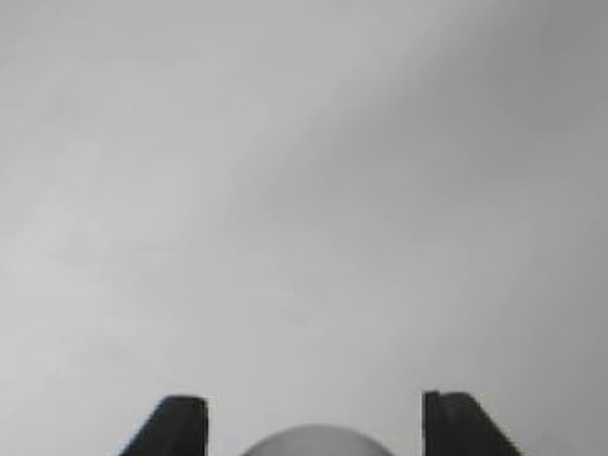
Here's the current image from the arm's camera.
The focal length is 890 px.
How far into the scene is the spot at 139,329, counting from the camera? It's 27.5 cm away.
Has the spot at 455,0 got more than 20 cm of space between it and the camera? yes
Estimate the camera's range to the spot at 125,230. Somewhere near 27.3 cm.
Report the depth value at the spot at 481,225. Around 26.6 cm.
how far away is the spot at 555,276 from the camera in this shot Approximately 26.5 cm.
